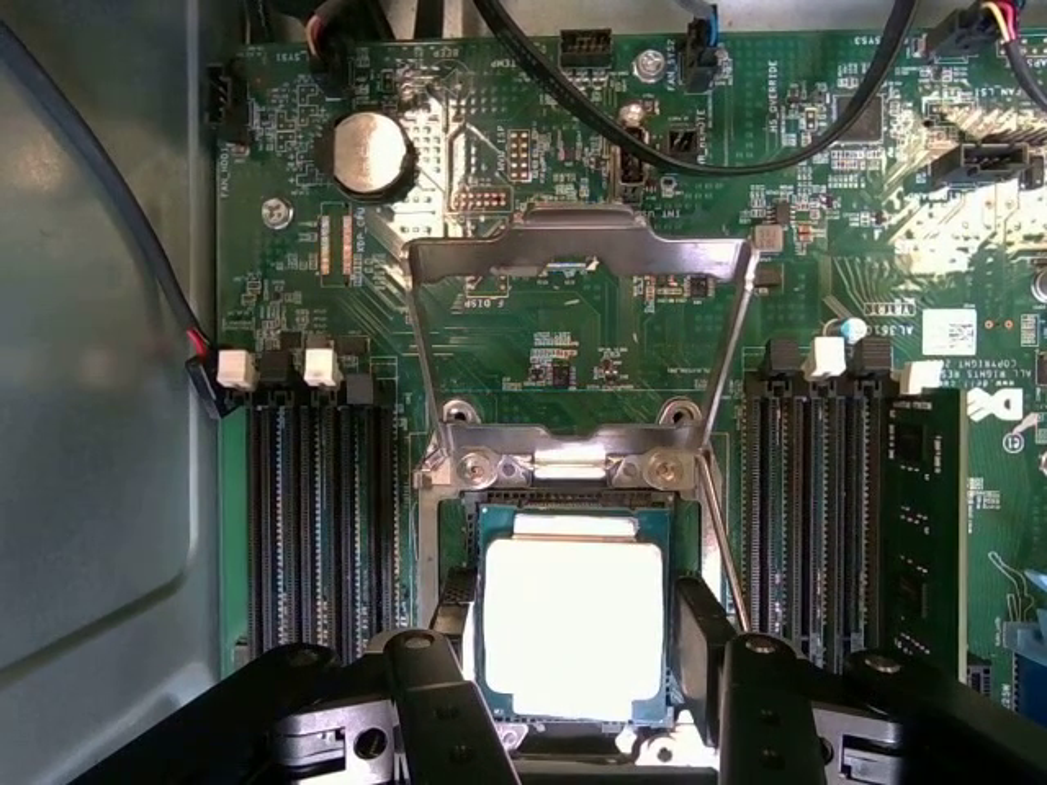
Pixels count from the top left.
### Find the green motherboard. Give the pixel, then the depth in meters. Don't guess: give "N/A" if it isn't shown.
[573, 352], 0.162 m

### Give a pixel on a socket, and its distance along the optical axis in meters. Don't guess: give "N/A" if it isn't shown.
[429, 540], 0.162 m

